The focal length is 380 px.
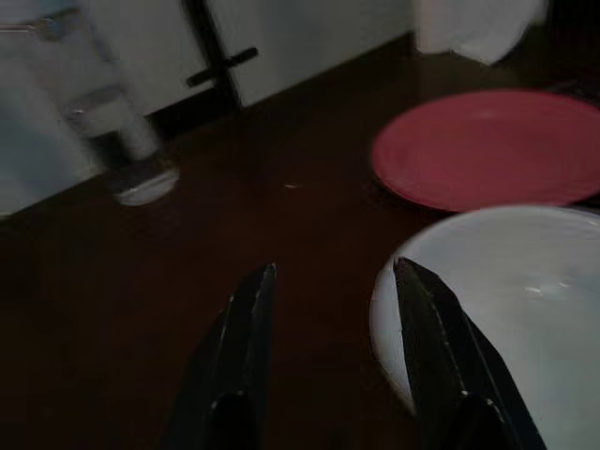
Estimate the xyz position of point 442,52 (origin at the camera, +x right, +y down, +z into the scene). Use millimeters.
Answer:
(212, -263, 595)

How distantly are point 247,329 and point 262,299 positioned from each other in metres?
0.014

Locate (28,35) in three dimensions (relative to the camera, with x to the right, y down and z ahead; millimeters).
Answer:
(-226, -152, 313)

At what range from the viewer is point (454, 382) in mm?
68

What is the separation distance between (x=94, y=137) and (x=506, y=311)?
382mm

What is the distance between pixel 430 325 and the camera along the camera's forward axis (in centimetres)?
8.0

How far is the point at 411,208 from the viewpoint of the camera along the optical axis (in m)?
0.331

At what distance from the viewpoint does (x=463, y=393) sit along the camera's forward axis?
6.5cm

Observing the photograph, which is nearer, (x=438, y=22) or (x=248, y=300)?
(x=248, y=300)

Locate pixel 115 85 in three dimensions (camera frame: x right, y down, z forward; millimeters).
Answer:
(-181, -130, 366)

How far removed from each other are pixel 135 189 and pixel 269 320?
0.377 meters

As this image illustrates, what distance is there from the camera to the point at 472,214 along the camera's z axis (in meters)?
0.229

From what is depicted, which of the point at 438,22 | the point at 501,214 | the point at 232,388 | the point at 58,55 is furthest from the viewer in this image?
the point at 438,22

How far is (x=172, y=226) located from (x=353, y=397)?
270 mm

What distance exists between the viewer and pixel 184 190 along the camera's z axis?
1.493 feet

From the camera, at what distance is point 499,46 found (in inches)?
20.72

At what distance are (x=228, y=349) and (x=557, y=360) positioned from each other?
0.644 feet

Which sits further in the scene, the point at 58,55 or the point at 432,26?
the point at 432,26

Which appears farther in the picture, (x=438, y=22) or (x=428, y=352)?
(x=438, y=22)

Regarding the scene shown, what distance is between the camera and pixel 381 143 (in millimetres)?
406

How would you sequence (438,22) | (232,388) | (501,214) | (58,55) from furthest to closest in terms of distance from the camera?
1. (438,22)
2. (58,55)
3. (501,214)
4. (232,388)

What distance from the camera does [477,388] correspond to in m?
0.066

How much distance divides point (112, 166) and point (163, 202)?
68 millimetres
